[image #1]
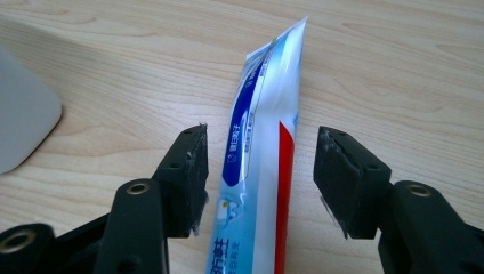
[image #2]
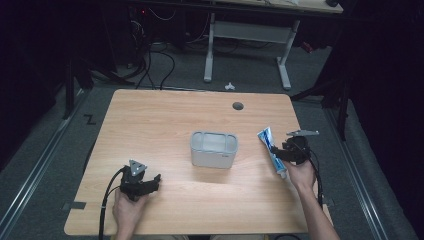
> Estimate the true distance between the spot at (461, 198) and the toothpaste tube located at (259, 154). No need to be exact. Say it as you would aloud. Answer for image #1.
Thirteen centimetres
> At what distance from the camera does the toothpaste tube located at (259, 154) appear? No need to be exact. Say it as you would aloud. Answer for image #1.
Thirteen centimetres
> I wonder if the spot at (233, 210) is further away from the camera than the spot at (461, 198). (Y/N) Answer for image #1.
N
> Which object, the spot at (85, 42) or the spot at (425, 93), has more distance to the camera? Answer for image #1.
The spot at (85, 42)
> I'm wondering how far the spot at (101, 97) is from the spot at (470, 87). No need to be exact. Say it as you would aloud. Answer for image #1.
Twenty-eight centimetres
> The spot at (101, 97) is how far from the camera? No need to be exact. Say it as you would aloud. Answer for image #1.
Nineteen centimetres
